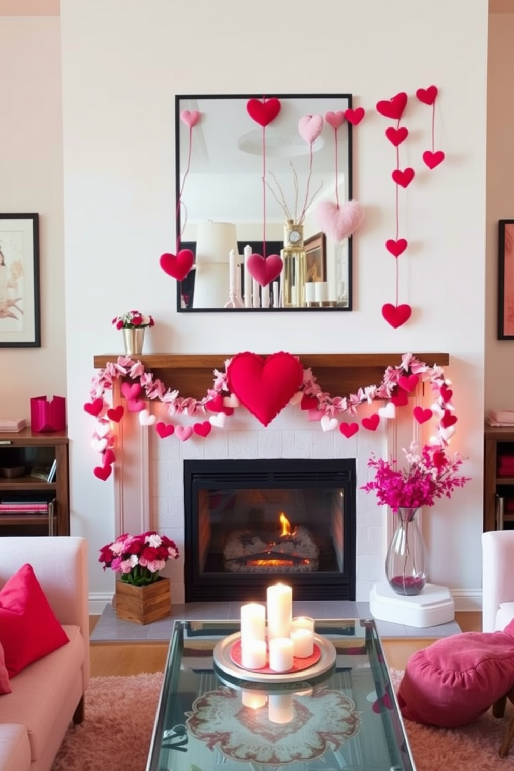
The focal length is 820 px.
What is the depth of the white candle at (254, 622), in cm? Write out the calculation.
Endpoints: (253, 602), (253, 640)
Physical span ≈ 11.3 cm
Span in the image = 640 − 602 = 38 px
Distance = focal length × physical span / span in the image = 820 × 11.3 / 38 = 243.8 cm
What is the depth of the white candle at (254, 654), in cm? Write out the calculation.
Endpoints: (254, 639), (254, 670)
Physical span ≈ 9.1 cm
Span in the image = 670 − 639 = 31 px
Distance = focal length × physical span / span in the image = 820 × 9.1 / 31 = 240.7 cm
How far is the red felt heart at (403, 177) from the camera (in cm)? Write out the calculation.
Endpoints: (391, 176), (414, 176)
Physical span ≈ 10.7 cm
Span in the image = 414 − 391 = 23 px
Distance = focal length × physical span / span in the image = 820 × 10.7 / 23 = 381.5 cm
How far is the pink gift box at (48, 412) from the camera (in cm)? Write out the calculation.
Endpoints: (45, 395), (45, 433)
Physical span ≈ 18.5 cm
Span in the image = 433 − 395 = 38 px
Distance = focal length × physical span / span in the image = 820 × 18.5 / 38 = 399.2 cm
